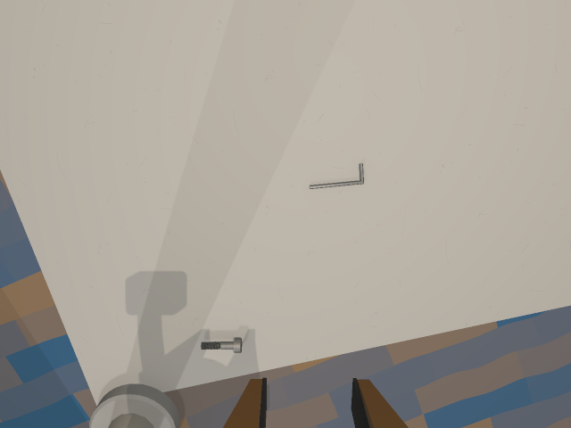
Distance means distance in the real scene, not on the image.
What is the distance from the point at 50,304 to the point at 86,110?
0.198 m

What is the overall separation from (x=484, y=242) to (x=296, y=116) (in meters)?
0.218

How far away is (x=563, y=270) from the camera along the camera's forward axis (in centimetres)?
42.7

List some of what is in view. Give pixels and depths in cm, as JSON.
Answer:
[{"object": "bolt", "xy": [224, 345], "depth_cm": 43.3}, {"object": "hex key", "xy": [343, 183], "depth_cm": 40.0}]

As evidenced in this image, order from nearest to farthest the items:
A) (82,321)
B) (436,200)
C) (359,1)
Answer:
1. (359,1)
2. (436,200)
3. (82,321)

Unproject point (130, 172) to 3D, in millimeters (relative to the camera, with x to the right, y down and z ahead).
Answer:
(-143, -38, 400)

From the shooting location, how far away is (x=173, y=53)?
1.228 feet

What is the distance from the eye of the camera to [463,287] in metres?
0.431

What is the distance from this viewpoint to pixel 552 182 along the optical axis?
0.404 meters

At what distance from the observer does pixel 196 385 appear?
0.458 metres

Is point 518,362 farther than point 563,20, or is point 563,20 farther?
point 518,362

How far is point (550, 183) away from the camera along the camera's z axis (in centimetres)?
40.5

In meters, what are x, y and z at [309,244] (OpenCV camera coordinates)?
(0.023, 0.030, 0.419)

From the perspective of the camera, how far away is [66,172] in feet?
1.312

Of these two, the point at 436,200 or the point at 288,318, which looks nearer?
the point at 436,200

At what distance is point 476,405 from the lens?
46.5 cm

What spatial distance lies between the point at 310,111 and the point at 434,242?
0.173 metres

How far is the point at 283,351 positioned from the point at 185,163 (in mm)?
215
